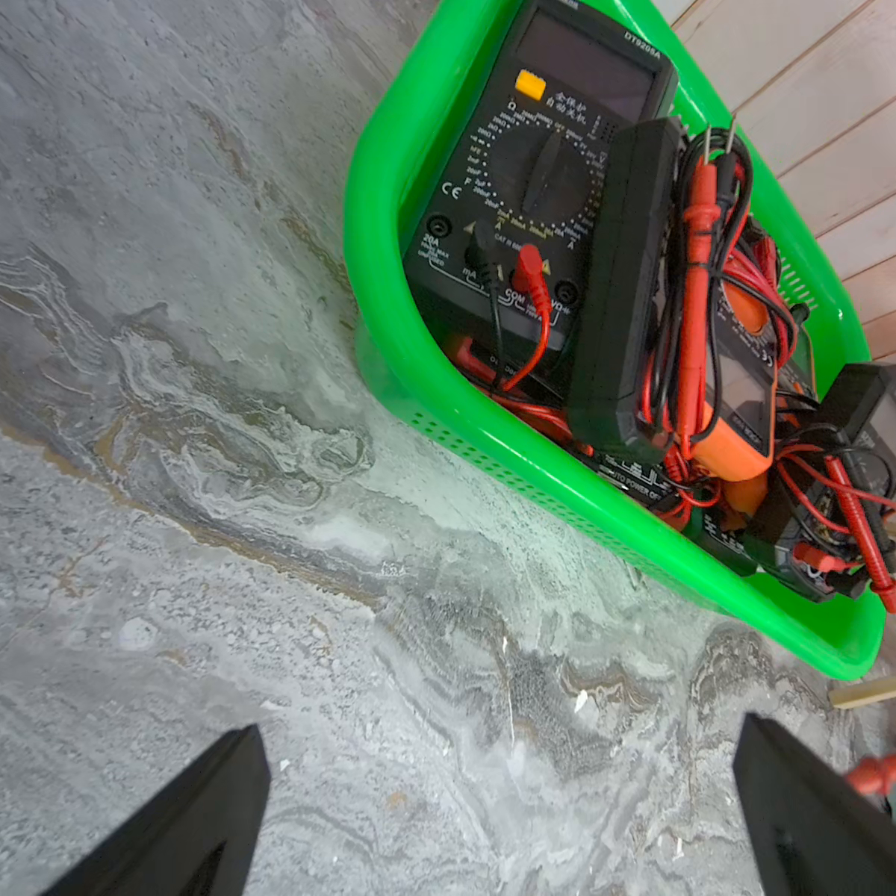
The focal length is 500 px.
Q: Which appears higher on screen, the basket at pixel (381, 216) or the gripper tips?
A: The basket at pixel (381, 216) is higher in the camera image.
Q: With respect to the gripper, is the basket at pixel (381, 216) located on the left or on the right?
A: I'm going with left.
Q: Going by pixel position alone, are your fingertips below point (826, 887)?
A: No.
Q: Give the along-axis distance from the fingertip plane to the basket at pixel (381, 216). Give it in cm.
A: 9.9cm.
